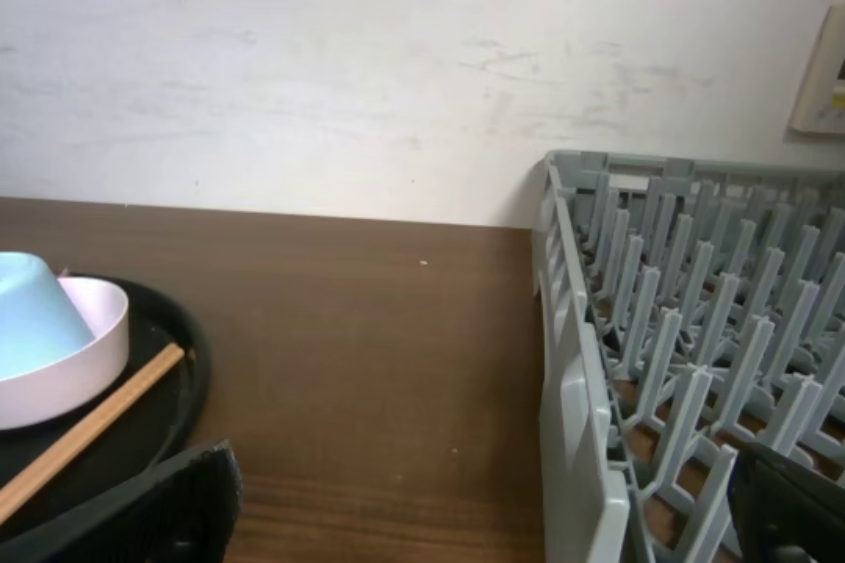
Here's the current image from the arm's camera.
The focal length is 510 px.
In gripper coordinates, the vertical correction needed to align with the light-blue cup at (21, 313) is 7.0 centimeters down.
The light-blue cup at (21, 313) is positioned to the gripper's left.
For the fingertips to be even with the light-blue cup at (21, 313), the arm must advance 18.6 centimeters.
